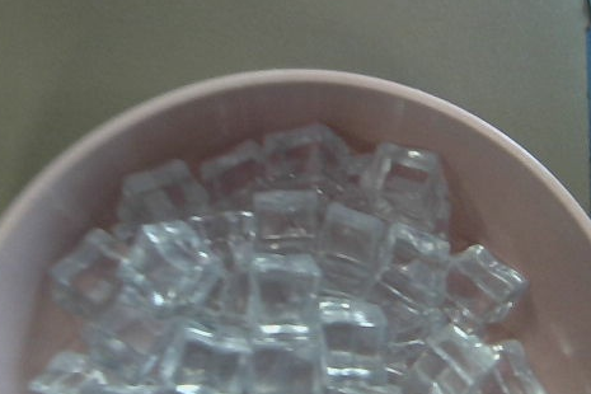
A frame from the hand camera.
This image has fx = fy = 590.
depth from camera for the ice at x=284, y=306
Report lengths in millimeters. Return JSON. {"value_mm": 201}
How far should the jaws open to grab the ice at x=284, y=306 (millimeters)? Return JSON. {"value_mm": 23}
